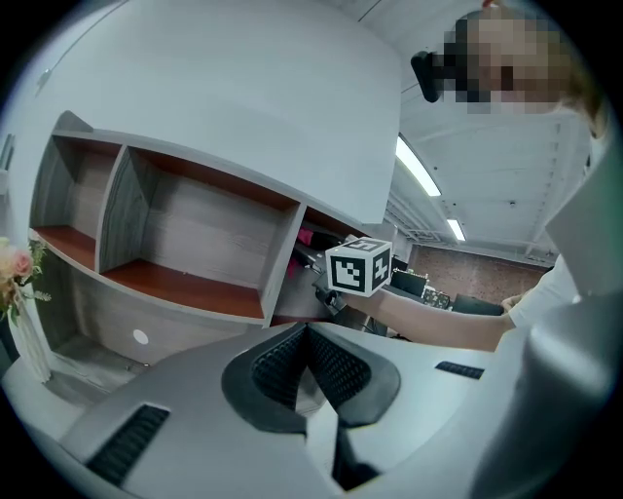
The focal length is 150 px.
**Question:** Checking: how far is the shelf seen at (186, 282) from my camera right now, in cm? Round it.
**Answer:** 24

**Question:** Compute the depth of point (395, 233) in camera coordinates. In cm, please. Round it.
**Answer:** 35

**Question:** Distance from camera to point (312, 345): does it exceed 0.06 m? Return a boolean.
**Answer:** true

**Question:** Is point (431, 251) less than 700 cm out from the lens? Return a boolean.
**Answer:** true

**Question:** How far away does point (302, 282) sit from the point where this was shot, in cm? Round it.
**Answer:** 40

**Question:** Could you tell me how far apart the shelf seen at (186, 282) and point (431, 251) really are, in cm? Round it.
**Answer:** 600

